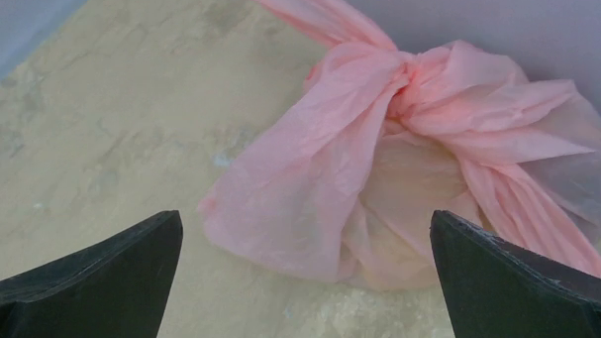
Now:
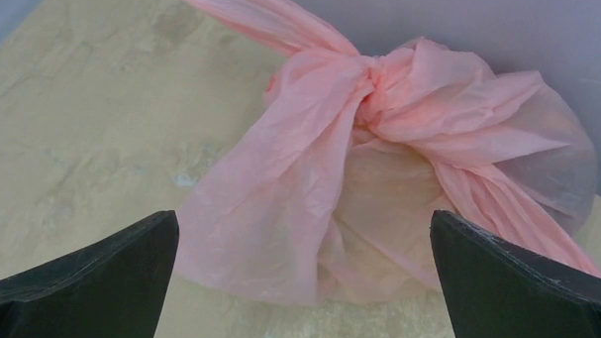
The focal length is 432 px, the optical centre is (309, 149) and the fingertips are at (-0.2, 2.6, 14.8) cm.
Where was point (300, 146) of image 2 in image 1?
[335, 128]
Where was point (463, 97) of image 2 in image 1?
[494, 97]
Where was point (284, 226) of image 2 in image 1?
[313, 202]
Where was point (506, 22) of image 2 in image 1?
[545, 30]
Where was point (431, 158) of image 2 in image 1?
[458, 154]
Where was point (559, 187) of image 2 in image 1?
[583, 193]
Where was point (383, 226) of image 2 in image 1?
[406, 214]
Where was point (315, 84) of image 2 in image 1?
[353, 73]
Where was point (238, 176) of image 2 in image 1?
[275, 152]
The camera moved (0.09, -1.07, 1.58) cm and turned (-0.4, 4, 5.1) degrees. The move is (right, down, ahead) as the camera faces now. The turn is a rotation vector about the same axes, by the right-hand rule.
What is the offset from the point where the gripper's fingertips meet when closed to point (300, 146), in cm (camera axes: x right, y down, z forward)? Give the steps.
Same point in image 1: (335, 128)
Lens distortion: small
Corrected for the turn = (335, 128) rotated by (0.4, -4, -5.1) degrees = (303, 124)
Parallax in y = 124 − 146 = -22 px
Pixels from centre = 124 − 149 = -25 px
Depth = (focal length × move down − pixels from centre × move ahead) ÷ parallax = (432 × (-1.07) − (-25) × 1.58) ÷ (-22) = (-462.24 − (-39.5)) ÷ (-22) = -422.74 ÷ (-22) = 19.2 cm
Right of the camera = (x − centre x) × depth ÷ focal length = (300 − 309) × 19.2 ÷ 432 = -0.4 cm
Down from the camera = (y − centre y) × depth ÷ focal length = (146 − 149) × 19.2 ÷ 432 = -0.1 cm
Offset = (right, down, depth) − fingertips = (-0.4, -0.1, 19.2) − (-0.2, 2.6, 14.8) = (-0.2, -2.7, 4.4) cm
Is that point where the fingertips would close? no
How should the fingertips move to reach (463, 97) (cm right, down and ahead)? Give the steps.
Same point in image 1: (494, 97)
Lens distortion: small
Corrected for the turn = (494, 97) rotated by (0.4, -4, -5.1) degrees = (454, 81)
Parallax in y = 81 − 97 = -16 px
Pixels from centre = 81 − 149 = -68 px
Depth = (focal length × move down − pixels from centre × move ahead) ÷ parallax = (432 × (-1.07) − (-68) × 1.58) ÷ (-16) = (-462.24 − (-107.44)) ÷ (-16) = -354.8 ÷ (-16) = 22.2 cm
Right of the camera = (x − centre x) × depth ÷ focal length = (463 − 309) × 22.2 ÷ 432 = 7.9 cm
Down from the camera = (y − centre y) × depth ÷ focal length = (97 − 149) × 22.2 ÷ 432 = -2.7 cm
Offset = (right, down, depth) − fingertips = (7.9, -2.7, 22.2) − (-0.2, 2.6, 14.8) = (8.1, -5.3, 7.4) cm
Is that point where the fingertips would close? no
